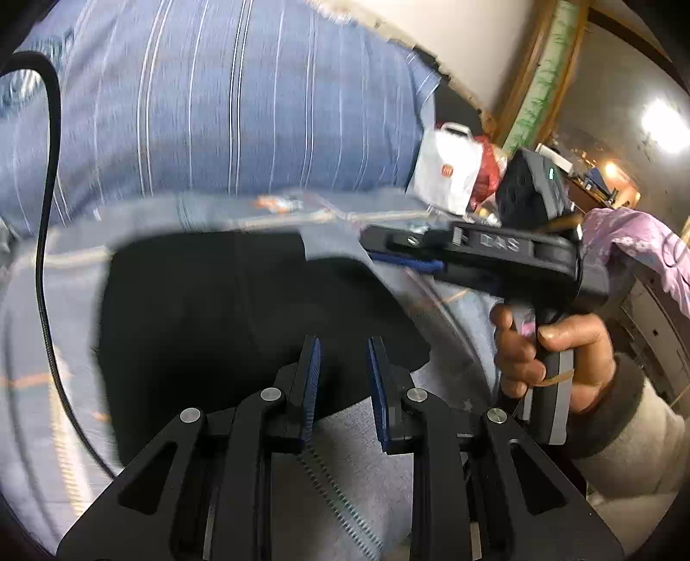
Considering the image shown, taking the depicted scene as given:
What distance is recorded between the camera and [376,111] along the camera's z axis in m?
0.550

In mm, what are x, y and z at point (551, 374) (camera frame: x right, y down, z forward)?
(133, 59, 122)

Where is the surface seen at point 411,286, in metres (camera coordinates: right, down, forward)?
(0.088, 0.005, 0.325)

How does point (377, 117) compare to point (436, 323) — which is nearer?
point (436, 323)

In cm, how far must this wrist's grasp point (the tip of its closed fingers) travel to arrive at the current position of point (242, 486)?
9.0

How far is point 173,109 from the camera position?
281mm

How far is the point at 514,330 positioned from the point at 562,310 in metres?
0.037

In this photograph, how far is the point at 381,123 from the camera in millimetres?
573

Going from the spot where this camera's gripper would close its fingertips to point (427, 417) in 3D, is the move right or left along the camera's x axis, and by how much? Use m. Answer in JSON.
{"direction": "right", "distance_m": 0.025}

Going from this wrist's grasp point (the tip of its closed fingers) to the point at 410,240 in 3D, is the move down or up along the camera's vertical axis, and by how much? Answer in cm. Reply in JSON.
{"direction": "up", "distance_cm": 6.0}

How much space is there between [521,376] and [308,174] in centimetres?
51.0

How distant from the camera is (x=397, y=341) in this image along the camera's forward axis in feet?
0.754

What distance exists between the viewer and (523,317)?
0.139 metres

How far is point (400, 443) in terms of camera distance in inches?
2.60

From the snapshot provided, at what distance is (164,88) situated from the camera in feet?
0.830

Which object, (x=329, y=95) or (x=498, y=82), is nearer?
(x=329, y=95)

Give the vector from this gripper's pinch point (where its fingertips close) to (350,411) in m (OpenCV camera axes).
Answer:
(0.007, 0.063, 0.055)

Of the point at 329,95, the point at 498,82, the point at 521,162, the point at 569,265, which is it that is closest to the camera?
the point at 569,265

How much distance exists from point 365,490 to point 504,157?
1.072 metres

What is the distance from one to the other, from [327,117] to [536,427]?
58.4 centimetres

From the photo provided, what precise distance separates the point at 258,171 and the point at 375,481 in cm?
48.7

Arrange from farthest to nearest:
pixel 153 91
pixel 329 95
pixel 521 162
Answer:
pixel 329 95
pixel 153 91
pixel 521 162

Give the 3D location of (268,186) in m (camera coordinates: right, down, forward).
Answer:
(-0.142, -0.186, 0.478)

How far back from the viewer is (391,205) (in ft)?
1.792

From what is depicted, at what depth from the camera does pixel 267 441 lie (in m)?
0.065

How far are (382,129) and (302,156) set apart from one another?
0.804ft

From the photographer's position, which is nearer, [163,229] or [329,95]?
[163,229]
